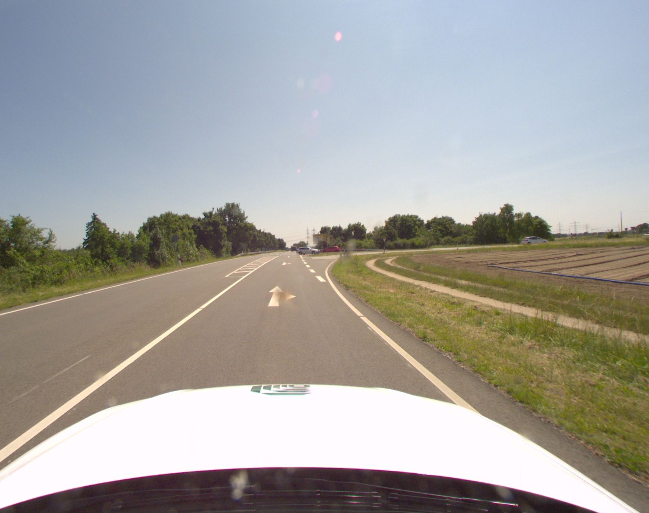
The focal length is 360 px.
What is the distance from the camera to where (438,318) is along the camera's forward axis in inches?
319

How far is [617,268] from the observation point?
2210cm

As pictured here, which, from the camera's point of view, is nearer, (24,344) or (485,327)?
(24,344)

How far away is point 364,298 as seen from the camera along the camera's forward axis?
10.8 m

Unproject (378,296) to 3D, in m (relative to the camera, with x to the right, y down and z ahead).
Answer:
(1.61, 1.22, 11.76)

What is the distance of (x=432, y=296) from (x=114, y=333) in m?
9.05

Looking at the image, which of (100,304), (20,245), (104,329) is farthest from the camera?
(20,245)

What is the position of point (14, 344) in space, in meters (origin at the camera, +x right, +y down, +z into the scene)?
(-5.03, 1.41, 5.30)

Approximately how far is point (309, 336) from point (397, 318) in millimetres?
2488

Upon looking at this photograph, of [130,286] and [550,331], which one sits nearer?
[550,331]

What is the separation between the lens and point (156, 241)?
3233 centimetres

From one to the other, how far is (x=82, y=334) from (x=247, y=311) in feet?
11.5

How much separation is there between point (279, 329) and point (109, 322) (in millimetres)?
3654

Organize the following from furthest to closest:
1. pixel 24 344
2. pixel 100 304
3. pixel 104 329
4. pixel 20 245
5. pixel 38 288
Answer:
pixel 20 245 → pixel 38 288 → pixel 100 304 → pixel 104 329 → pixel 24 344

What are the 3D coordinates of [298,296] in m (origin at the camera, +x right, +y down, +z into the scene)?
(-0.88, 1.21, 11.21)

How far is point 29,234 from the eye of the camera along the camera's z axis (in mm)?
22808

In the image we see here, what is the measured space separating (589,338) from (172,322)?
6.92 m

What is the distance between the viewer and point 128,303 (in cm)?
955

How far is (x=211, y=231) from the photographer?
6141 cm

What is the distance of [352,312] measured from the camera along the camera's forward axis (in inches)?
336

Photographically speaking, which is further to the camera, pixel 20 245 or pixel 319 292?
pixel 20 245

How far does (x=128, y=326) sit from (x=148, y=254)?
2837 centimetres

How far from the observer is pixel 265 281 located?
647 inches
